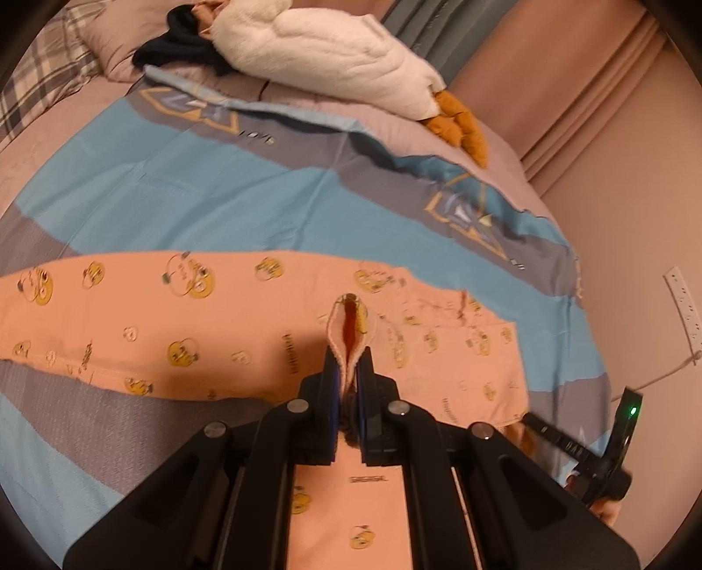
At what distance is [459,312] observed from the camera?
0.34 m

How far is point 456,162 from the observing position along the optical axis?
0.48m

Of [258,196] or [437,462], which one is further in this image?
[258,196]

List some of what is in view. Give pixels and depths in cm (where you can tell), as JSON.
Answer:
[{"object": "power strip", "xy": [685, 307]}, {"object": "green light", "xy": [633, 411]}, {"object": "dark garment", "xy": [176, 48]}, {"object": "orange garment", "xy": [184, 333], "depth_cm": 17.9}, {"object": "white plush goose", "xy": [325, 57], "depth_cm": 32.8}]

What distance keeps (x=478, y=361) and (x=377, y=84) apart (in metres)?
0.50

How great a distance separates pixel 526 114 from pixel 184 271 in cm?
153.1

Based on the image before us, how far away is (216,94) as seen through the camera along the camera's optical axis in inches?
14.66

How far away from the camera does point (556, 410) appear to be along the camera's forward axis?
31.9cm

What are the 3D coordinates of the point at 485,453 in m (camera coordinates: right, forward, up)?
(0.039, 0.060, -0.048)

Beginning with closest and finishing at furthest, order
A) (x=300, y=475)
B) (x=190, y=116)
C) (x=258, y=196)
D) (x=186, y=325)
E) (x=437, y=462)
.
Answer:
(x=437, y=462) → (x=300, y=475) → (x=186, y=325) → (x=258, y=196) → (x=190, y=116)

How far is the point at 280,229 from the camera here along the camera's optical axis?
278mm

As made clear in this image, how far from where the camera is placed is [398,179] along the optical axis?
1.531 ft

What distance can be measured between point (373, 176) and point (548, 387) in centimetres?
48.5

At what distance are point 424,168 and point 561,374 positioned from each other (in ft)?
1.59

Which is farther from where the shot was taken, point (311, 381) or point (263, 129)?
point (263, 129)

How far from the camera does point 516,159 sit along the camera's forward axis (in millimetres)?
1010

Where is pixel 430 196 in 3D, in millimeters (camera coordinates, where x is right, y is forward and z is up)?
(151, 480, 174)

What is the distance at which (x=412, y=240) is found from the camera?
0.38m
